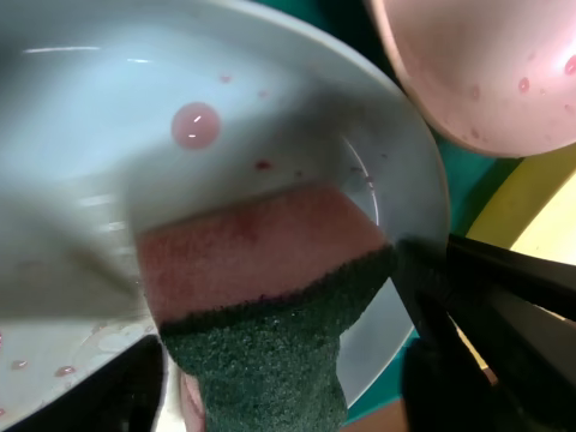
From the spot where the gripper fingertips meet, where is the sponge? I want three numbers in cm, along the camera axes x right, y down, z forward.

(-0.2, -2.2, -1.4)

